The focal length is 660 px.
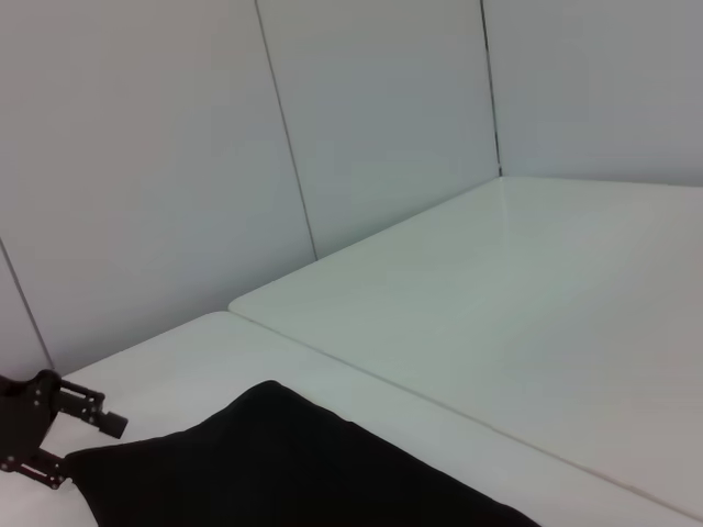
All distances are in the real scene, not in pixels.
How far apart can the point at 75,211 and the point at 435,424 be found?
0.53m

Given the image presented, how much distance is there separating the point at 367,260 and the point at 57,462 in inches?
19.26

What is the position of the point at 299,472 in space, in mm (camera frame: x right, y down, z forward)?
(-45, 160, 515)

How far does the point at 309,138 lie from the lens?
970mm

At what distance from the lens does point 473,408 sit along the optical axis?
1.821 feet

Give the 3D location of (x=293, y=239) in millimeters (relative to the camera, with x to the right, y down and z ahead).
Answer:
(-96, -38, 997)

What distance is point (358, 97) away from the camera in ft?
3.27

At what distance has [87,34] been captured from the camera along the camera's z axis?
77.9cm

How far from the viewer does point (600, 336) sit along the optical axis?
2.046ft

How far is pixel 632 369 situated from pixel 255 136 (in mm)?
582

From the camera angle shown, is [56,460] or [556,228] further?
[556,228]

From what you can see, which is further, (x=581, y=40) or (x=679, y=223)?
(x=581, y=40)

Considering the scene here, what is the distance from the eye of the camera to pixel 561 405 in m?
0.54

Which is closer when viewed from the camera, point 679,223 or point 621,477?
point 621,477

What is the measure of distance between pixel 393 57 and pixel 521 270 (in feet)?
1.35

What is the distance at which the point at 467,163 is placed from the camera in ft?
3.75

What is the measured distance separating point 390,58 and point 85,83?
442 millimetres

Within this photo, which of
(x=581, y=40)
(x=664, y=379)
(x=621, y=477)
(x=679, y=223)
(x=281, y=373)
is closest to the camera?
(x=621, y=477)

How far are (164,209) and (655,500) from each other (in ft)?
2.20

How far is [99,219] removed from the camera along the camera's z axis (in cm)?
83.5

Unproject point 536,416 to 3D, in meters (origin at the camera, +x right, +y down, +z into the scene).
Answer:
(0.141, 0.120, 0.530)

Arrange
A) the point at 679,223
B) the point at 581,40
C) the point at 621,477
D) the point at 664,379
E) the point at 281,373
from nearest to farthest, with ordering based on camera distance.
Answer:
the point at 621,477, the point at 664,379, the point at 281,373, the point at 679,223, the point at 581,40

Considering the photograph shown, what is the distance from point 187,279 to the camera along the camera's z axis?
3.009 feet
